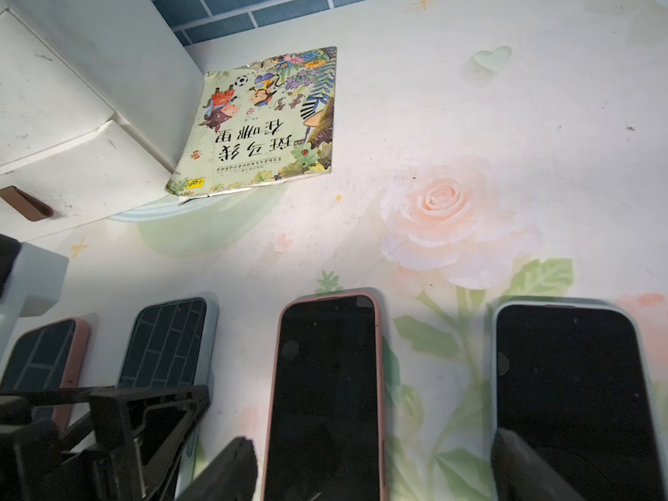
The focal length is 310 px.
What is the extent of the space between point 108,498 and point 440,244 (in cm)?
22.7

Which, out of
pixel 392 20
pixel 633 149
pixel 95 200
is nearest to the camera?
pixel 633 149

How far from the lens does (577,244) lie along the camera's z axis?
191mm

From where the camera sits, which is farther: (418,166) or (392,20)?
(392,20)

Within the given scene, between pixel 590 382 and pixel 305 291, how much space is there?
0.614 feet

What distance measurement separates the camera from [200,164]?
352mm

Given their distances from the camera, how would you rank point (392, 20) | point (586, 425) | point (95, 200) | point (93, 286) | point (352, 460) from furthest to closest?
point (392, 20), point (95, 200), point (93, 286), point (352, 460), point (586, 425)

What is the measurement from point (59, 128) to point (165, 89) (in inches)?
4.11

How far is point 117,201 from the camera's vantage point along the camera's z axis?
0.36 meters

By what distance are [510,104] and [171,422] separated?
13.48 inches

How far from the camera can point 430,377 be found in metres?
0.18

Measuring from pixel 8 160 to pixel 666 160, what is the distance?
1.765 feet

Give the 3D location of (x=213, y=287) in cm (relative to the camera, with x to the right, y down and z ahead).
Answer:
(-10.3, 3.1, 27.9)

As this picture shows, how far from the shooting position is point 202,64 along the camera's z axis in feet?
1.59

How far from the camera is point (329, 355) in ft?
0.67

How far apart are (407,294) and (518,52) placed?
254mm

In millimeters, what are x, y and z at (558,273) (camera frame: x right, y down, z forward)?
(146, 14, 186)

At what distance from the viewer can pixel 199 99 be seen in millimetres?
416

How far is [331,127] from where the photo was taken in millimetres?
323

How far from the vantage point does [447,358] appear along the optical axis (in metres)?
0.19

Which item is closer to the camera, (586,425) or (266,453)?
(586,425)

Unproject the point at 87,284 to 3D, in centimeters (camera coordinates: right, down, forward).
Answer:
(-24.6, 3.3, 33.8)
